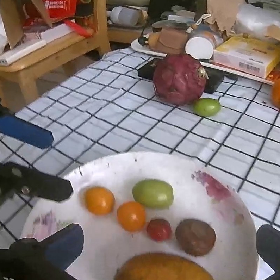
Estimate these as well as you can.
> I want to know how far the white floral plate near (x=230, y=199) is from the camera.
It's about 8.8 inches away.
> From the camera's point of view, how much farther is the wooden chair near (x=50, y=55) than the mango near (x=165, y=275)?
It's 24.7 inches farther away.
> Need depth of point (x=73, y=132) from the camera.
14.6 inches, roughly.
